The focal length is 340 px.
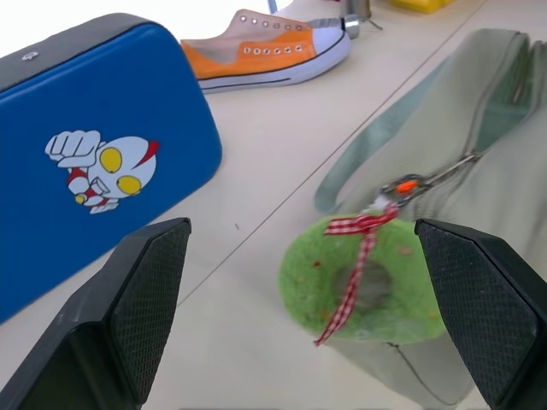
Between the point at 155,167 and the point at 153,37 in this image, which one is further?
the point at 155,167

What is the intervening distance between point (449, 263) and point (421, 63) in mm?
477

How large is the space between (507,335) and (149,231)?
0.082 meters

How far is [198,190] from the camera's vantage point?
16.36 inches

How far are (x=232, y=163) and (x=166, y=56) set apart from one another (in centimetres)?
15.4

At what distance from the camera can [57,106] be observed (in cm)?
27.8

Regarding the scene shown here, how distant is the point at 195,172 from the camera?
0.402 m

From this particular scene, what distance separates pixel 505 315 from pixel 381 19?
65.8 cm

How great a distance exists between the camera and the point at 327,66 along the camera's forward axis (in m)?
0.507

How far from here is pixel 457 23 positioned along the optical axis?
0.528 meters

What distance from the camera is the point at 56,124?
0.285 m

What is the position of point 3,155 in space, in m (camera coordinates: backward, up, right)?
(-0.270, 0.041, -0.219)

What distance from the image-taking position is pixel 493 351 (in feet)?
0.223

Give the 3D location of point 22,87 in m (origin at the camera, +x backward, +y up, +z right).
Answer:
(-0.260, 0.093, -0.196)

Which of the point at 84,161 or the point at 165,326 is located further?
the point at 84,161

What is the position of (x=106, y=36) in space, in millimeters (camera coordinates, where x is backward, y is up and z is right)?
(-291, 148, -146)

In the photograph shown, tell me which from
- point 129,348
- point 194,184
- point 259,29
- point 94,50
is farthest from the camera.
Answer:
point 259,29

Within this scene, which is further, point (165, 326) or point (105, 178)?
point (105, 178)

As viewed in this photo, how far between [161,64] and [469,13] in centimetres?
51.0

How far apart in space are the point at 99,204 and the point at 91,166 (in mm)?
44

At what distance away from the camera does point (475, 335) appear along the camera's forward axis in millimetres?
74

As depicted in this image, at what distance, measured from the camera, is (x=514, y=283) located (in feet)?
0.206

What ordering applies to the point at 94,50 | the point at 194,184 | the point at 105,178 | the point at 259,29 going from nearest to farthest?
1. the point at 94,50
2. the point at 105,178
3. the point at 194,184
4. the point at 259,29
